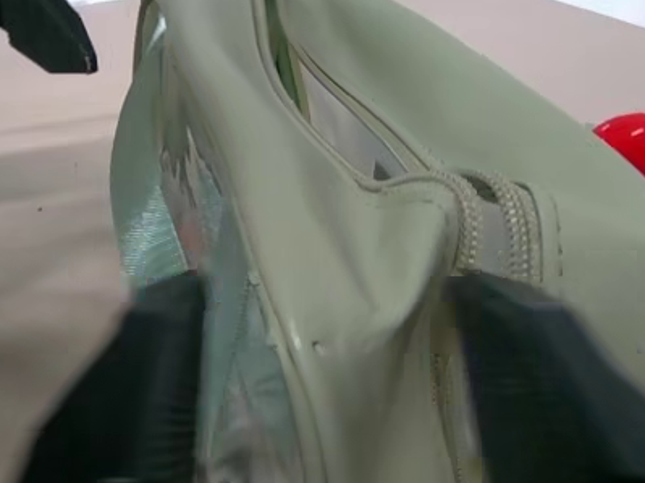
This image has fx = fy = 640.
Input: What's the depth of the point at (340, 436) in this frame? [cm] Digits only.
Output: 9.2
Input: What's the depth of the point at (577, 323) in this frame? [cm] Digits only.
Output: 8.2
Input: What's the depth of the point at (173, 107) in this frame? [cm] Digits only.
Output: 17.5
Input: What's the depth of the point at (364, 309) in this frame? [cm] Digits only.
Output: 9.8
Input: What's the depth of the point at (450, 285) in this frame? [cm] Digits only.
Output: 10.2
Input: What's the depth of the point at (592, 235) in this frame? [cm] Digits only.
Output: 11.6
